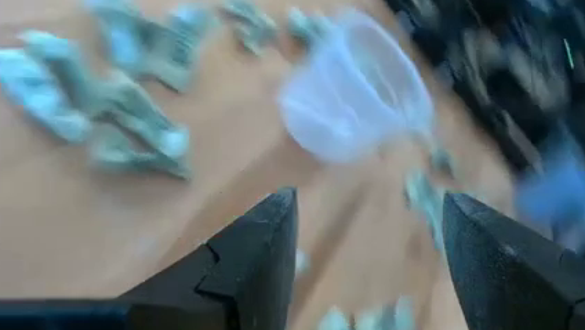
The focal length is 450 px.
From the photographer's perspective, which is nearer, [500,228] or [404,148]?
[500,228]

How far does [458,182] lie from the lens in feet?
1.758

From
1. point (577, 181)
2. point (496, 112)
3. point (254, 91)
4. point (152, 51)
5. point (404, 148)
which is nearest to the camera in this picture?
point (152, 51)

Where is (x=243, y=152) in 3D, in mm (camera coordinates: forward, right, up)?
(312, -33, 9)

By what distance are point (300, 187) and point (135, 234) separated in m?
0.131

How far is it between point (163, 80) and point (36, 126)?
3.35 inches

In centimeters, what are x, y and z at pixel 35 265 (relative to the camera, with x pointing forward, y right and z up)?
(19.8, -10.6, -4.1)

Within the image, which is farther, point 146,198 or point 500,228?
point 146,198

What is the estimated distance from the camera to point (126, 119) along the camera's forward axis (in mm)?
255

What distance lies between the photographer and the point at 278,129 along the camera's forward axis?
350mm

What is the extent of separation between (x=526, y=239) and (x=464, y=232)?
2.1 centimetres

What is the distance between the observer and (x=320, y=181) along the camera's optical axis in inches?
13.89

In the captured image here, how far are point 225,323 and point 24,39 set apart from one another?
23.9cm

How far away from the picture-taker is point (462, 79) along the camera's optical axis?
28.53 inches

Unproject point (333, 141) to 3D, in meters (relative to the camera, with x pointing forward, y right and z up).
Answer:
(0.343, 0.032, 0.018)

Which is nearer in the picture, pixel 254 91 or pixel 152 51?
pixel 152 51

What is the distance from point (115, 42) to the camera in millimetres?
271

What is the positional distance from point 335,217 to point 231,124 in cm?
10.5

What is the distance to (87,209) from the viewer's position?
22.3 cm

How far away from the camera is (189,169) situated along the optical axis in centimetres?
27.5

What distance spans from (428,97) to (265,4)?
0.619 ft

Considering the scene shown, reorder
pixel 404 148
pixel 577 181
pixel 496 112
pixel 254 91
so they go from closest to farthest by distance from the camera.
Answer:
1. pixel 254 91
2. pixel 404 148
3. pixel 577 181
4. pixel 496 112

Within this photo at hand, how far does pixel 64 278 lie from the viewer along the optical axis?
0.665ft
